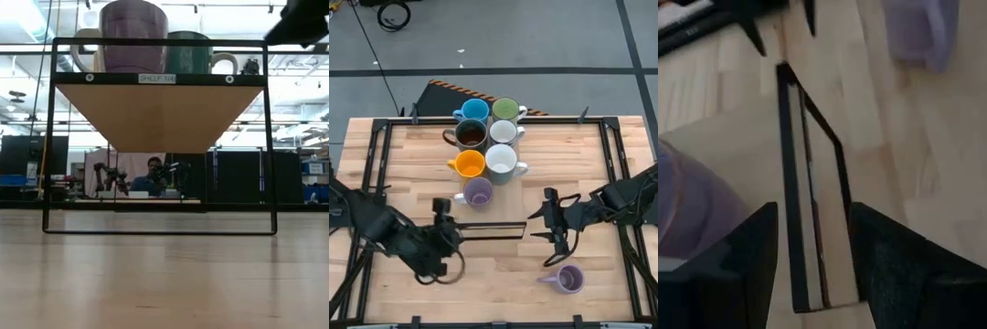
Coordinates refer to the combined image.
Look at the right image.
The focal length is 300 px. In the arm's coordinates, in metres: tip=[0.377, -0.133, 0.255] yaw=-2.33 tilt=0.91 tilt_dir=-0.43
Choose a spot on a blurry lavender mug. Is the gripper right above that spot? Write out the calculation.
Blurry lavender mug: pixel (919, 29)
Where the gripper would land: (895, 289)
Error right in the image ≈ 0.085 m
Error up in the image ≈ 0.283 m
Image right, in the arm's axes = (cos(yaw), sin(yaw)) = (cos(-2.33), sin(-2.33)) = (-0.688, -0.725)
Image up, in the arm's axes = (-sin(yaw), cos(yaw)) = (0.725, -0.688)
Move = error right × image right + error up × image up = 0.085 × (-0.688, -0.725) + 0.283 × (0.725, -0.688) = (0.147, -0.256) m
New position = tip + move = (0.377, -0.133) + (0.147, -0.256) = (0.524, -0.389) m
Length of the move = √(0.147² + (-0.256)²) = 0.295 m
Lined up (within 0.02 m)? 0.295 ≥ 0.02, so no
